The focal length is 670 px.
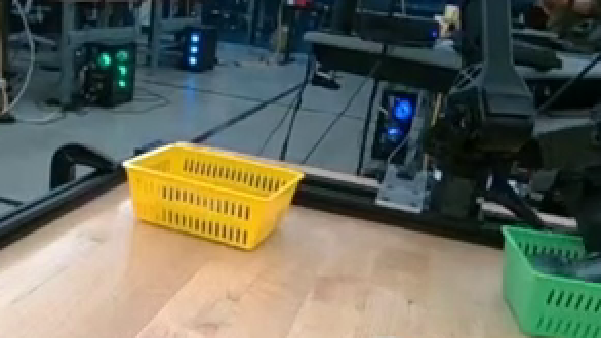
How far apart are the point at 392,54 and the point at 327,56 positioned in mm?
163

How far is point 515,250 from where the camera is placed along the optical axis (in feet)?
1.857

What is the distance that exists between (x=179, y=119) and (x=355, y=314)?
3.688 meters

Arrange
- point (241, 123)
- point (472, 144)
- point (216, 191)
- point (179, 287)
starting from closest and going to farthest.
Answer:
point (179, 287) → point (216, 191) → point (472, 144) → point (241, 123)

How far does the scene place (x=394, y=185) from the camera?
79.4cm

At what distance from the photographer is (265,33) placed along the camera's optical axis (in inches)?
183.15

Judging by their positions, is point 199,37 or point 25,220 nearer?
point 25,220

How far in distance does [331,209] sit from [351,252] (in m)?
0.122

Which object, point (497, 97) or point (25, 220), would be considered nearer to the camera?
point (25, 220)

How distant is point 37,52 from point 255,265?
3828 millimetres

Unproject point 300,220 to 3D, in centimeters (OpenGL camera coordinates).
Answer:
(-0.1, -5.6, -71.9)

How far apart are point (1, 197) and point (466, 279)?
2.286 metres

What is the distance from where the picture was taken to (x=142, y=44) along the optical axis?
4587 mm

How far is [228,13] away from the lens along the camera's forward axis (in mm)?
4586

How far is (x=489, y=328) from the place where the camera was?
540 mm

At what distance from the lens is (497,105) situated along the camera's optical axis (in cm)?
67.7

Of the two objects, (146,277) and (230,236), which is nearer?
(146,277)

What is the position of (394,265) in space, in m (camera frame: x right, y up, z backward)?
(0.088, -0.093, -0.642)

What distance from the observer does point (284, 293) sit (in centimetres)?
54.0

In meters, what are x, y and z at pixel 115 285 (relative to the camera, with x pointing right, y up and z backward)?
(-0.145, -0.091, -0.502)

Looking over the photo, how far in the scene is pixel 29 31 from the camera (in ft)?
12.005

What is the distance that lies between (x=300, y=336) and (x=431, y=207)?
0.333m

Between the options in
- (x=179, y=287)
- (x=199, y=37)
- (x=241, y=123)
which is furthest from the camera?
(x=199, y=37)
